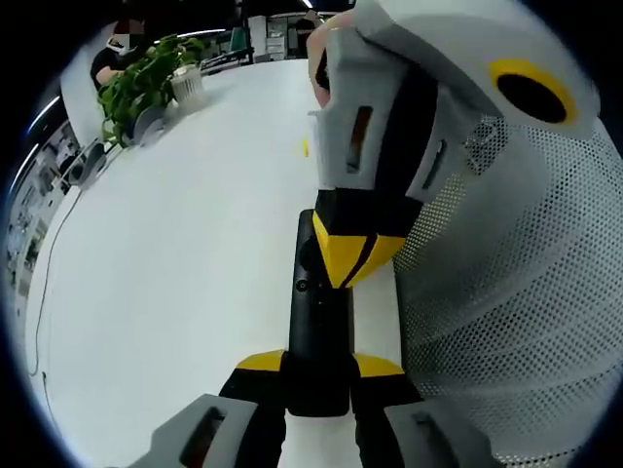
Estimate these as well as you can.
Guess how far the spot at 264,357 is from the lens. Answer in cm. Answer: 9.7 centimetres.
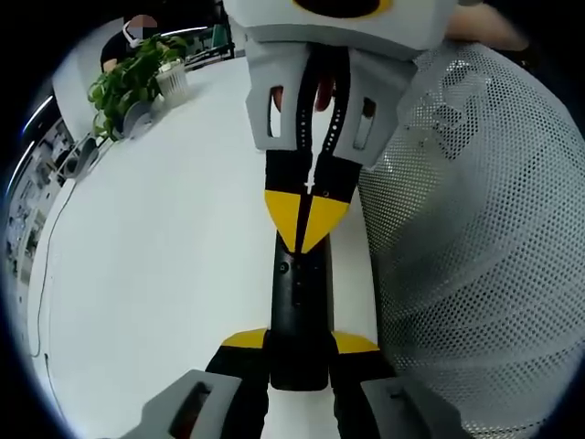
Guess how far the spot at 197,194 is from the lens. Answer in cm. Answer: 18.8 centimetres.
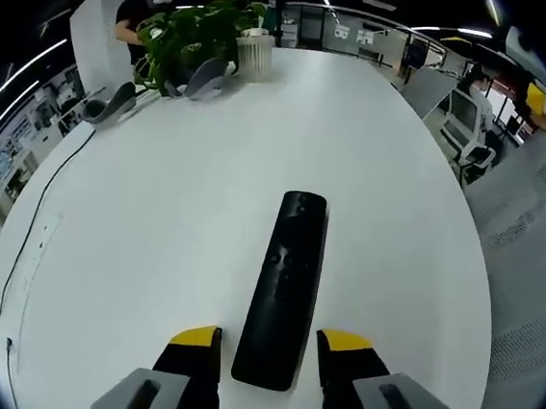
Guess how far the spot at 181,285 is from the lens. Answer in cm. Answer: 13.3 centimetres.
